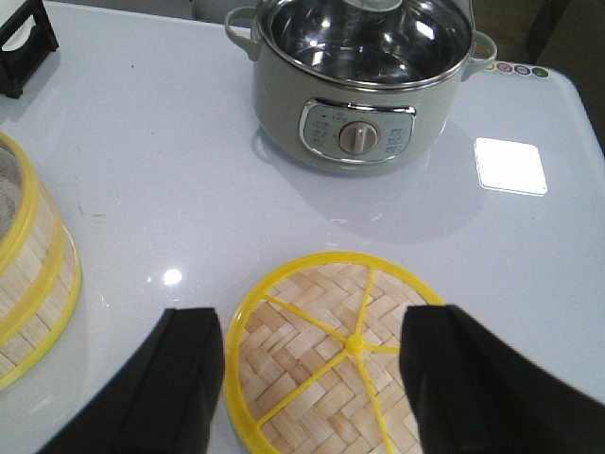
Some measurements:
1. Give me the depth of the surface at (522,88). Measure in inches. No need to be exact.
28 in
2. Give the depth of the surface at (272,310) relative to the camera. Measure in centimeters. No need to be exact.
43 cm
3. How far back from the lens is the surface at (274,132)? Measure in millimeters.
546 mm
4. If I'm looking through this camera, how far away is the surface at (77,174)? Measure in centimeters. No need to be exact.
54 cm
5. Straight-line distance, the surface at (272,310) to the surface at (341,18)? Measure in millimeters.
366 mm
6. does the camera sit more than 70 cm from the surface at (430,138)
No
